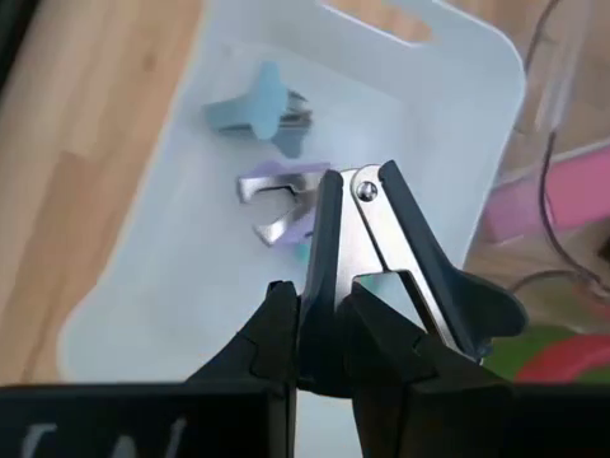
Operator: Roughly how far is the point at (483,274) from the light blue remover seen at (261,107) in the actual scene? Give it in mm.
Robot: 170 mm
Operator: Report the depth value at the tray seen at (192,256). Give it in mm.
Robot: 229 mm
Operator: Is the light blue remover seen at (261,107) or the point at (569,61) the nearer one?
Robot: The light blue remover seen at (261,107)
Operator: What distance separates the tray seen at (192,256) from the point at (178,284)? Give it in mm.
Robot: 18 mm
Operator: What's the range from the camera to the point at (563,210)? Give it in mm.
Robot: 209 mm
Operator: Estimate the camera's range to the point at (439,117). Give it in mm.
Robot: 233 mm
